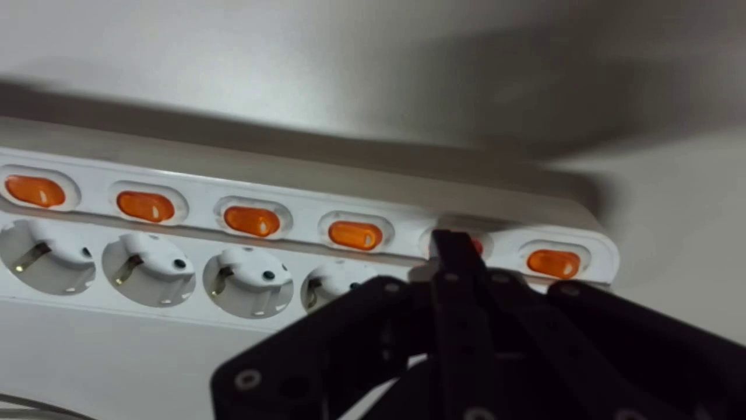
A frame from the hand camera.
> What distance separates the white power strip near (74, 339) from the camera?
25.9 cm
